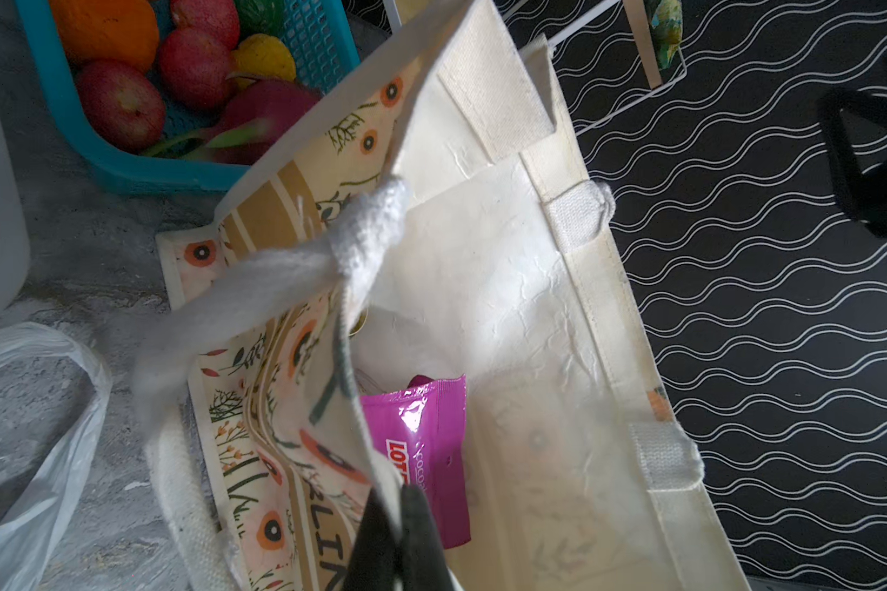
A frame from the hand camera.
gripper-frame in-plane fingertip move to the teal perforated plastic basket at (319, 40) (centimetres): 8.2 left; 14.6 up
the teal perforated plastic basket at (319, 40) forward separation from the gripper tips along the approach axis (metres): 0.398
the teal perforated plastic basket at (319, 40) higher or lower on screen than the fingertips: higher
